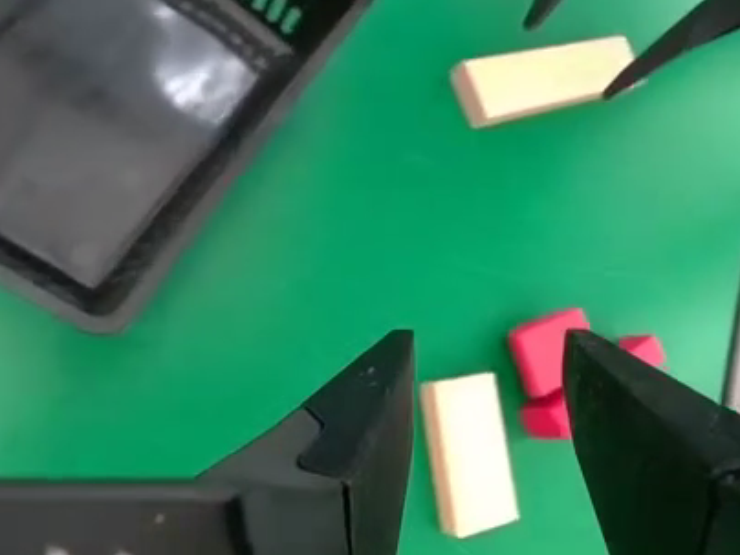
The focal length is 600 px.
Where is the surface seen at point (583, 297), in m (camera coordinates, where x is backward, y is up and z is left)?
(-0.286, -0.010, -0.107)

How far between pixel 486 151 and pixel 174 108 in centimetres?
13.9

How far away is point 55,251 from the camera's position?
0.662 feet

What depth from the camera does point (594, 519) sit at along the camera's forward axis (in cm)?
26.3

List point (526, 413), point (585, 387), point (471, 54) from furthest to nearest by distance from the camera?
1. point (471, 54)
2. point (526, 413)
3. point (585, 387)

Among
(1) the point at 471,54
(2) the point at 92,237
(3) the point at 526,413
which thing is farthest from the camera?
(1) the point at 471,54

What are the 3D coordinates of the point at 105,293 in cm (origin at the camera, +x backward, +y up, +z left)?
(-19.4, -0.5, 8.1)

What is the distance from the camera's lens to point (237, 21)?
0.241 metres

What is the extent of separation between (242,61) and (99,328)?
130 mm

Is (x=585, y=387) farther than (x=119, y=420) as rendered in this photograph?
No

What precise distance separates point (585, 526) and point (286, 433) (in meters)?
0.238

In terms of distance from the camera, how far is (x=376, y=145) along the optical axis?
256 mm

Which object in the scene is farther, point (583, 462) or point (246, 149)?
point (246, 149)

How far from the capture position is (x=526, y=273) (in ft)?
0.902

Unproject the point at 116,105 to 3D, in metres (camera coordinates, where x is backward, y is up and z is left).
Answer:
(-0.218, 0.061, 0.089)

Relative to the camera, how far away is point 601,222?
0.302m

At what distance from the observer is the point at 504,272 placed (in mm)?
270

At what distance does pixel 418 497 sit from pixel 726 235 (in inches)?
9.99

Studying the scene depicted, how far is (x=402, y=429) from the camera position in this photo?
8.8cm

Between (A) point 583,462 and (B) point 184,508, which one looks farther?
(A) point 583,462

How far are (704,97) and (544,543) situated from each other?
29.3 centimetres

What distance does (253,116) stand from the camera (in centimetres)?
21.0
